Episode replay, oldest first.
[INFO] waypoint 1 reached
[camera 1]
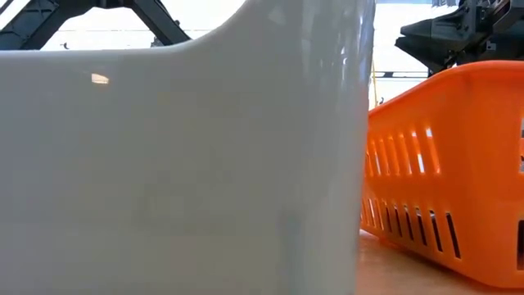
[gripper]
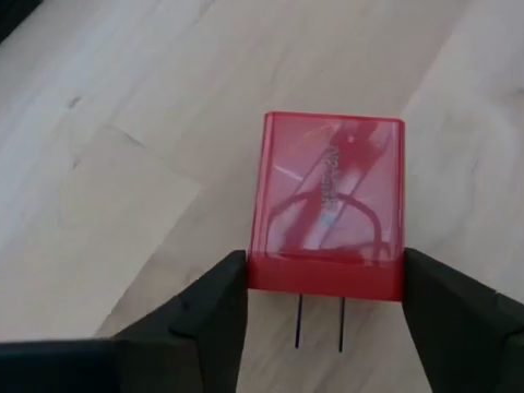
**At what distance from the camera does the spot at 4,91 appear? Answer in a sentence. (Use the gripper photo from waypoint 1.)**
The camera is separated from the spot at 4,91 by 14.6 cm.

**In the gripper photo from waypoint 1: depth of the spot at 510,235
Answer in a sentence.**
Along the camera's viewing axis, the spot at 510,235 is 11.3 cm out.

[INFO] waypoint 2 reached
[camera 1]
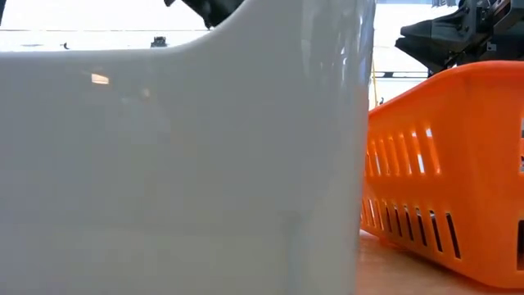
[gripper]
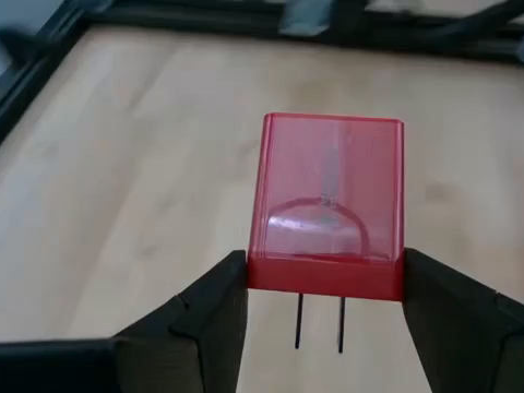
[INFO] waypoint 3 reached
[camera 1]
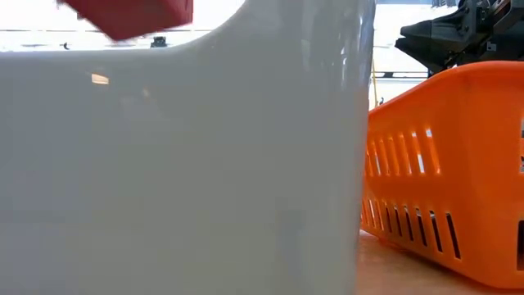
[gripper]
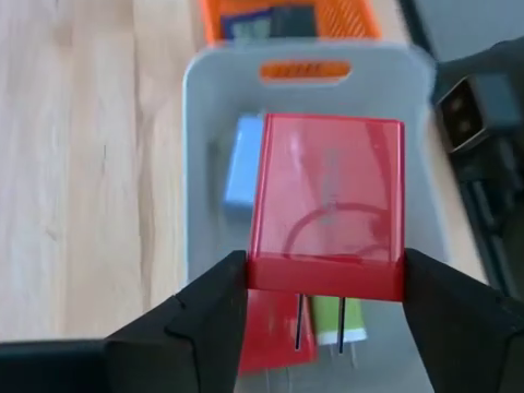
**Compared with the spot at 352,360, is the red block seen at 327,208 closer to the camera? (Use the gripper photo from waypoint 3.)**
yes

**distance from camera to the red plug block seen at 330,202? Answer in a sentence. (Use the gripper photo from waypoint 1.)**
Seen from the camera, the red plug block seen at 330,202 lies at a depth of 9.8 cm.

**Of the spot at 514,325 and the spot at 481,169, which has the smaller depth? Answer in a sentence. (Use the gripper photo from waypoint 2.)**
Comparing the spot at 514,325 with the spot at 481,169, the nearer to the camera is the spot at 514,325.

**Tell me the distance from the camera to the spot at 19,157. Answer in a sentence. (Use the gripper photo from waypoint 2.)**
The camera is separated from the spot at 19,157 by 37.9 cm.

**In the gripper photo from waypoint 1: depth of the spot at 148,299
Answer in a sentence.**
The depth of the spot at 148,299 is 12.1 cm.

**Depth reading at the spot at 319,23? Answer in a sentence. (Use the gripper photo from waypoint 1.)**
The spot at 319,23 lies at roughly 13.9 cm from the camera.

